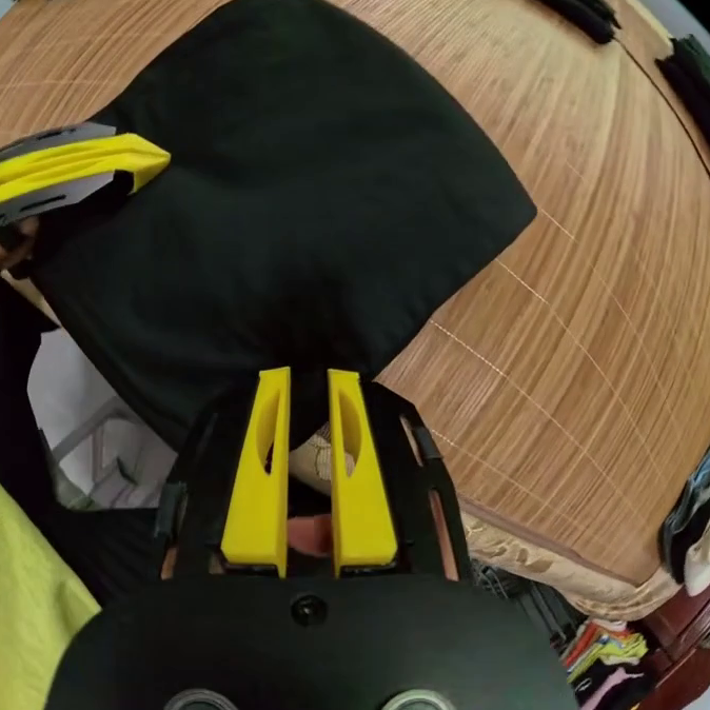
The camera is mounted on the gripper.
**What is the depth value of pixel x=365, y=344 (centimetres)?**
I'd say 18.3 centimetres.

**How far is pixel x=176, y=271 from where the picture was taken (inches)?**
Pixel x=176, y=271 sits about 6.4 inches away.

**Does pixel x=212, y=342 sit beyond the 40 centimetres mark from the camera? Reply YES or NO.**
NO

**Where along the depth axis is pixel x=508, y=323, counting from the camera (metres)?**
Around 0.231 metres.

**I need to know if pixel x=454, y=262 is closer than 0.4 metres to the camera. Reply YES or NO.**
YES

